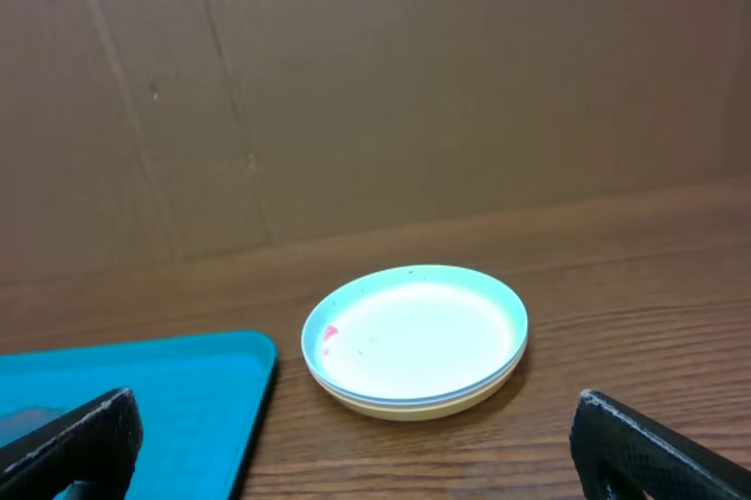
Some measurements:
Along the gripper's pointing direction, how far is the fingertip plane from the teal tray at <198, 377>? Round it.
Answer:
0.25 meters.
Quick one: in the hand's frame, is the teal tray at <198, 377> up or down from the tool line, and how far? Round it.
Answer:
Down 0.20 meters.
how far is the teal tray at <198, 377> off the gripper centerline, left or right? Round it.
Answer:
Left 0.14 meters.
